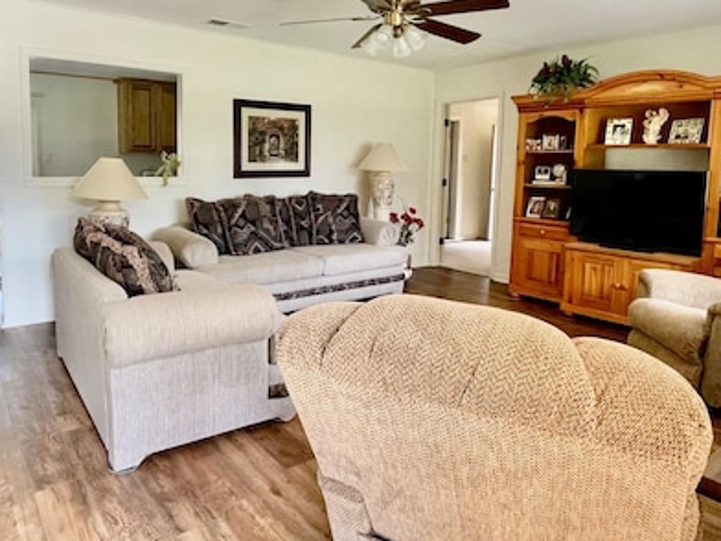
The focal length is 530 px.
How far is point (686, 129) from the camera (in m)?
4.227
